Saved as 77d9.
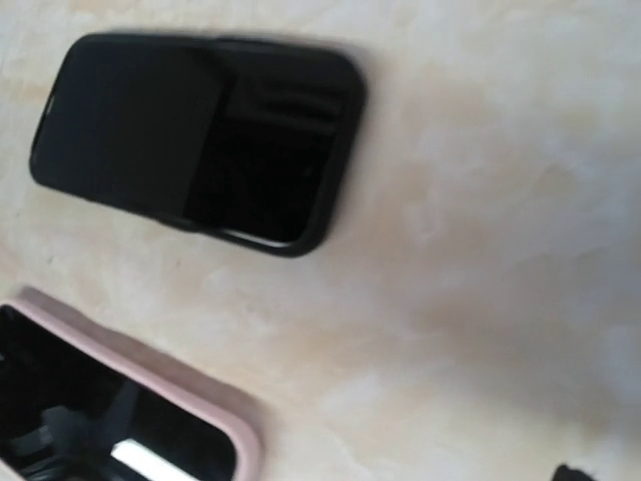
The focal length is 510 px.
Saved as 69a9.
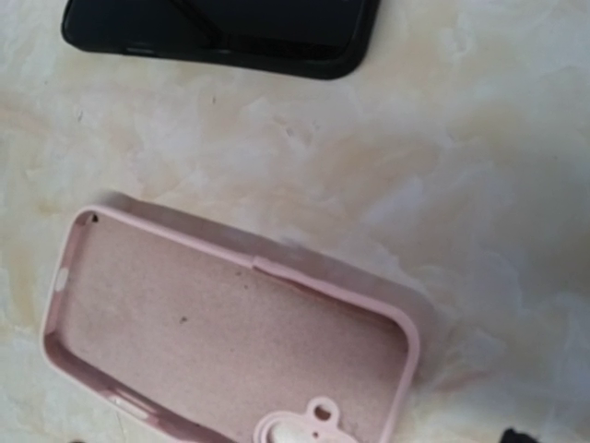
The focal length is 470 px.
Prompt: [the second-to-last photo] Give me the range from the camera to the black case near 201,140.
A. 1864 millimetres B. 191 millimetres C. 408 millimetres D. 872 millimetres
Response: B

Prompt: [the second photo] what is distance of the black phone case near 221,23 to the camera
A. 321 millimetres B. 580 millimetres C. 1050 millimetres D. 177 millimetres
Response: D

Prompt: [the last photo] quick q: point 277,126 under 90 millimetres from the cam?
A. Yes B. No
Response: B

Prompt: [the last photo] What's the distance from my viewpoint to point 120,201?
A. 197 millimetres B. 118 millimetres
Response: A

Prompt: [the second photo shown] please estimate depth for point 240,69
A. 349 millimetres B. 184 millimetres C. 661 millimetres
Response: B

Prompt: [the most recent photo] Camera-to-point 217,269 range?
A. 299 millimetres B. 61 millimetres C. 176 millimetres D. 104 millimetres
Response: C

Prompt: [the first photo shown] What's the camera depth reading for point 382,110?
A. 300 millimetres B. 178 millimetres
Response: B

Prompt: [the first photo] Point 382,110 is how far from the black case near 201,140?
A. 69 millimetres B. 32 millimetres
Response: A

